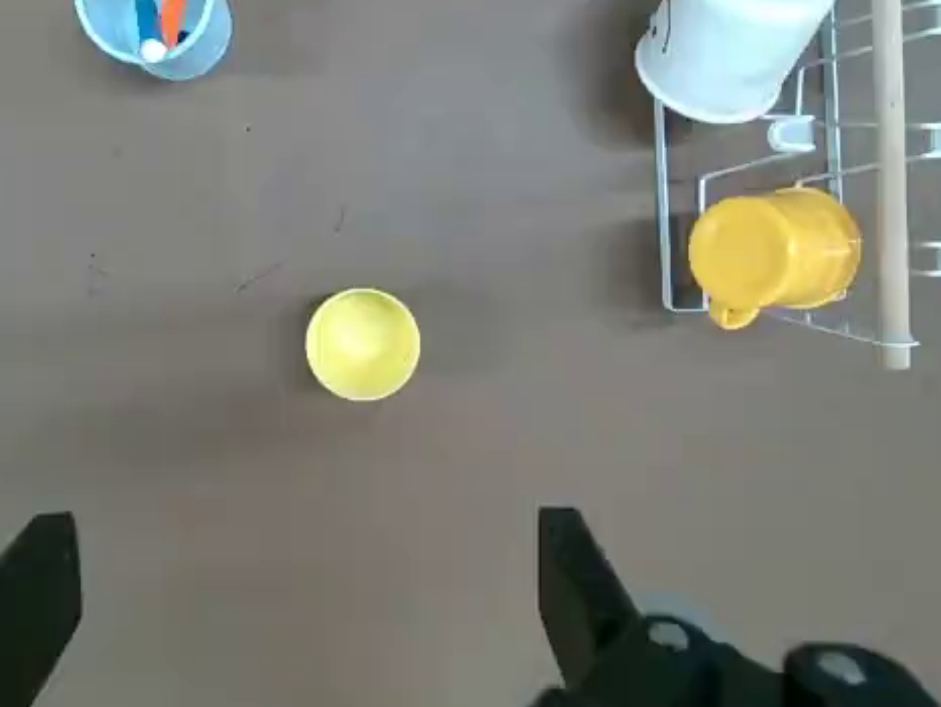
- planar gripper move to the yellow IKEA cup at (x=784, y=247) (m; use signs: + is right and down): +0.25, -0.02
- approach-axis distance from the fingertips to the yellow IKEA cup at (x=784, y=247) (m): 0.28
